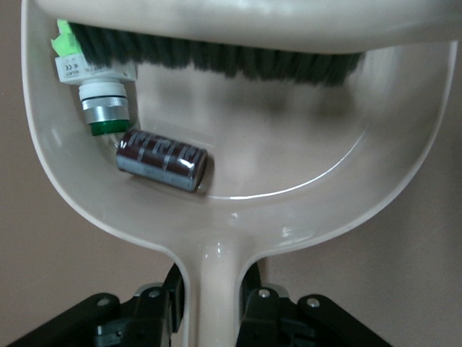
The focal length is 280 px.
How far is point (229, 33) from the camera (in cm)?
13.3
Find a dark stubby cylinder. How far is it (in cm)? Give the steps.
Pixel: (154, 157)
Edge pixels: (154, 180), (168, 138)
Size in pixels = sqrt((168 - 154)**2 + (180 - 138)**2) = 44 px
Real size ~ 2.8 cm
Distance = focal length * real size / size in pixels = 280 * 2.8 / 44 = 17.8 cm
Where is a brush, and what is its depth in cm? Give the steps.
Pixel: (105, 46)
Edge pixels: (79, 43), (352, 72)
Size in pixels = sqrt((352 - 79)**2 + (72 - 43)**2) = 275 px
Real size ~ 16.1 cm
Distance = focal length * real size / size in pixels = 280 * 16.1 / 275 = 16.4 cm
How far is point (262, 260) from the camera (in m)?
0.20
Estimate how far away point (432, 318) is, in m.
0.19
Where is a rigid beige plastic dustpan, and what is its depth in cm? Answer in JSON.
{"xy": [312, 159], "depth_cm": 17.9}
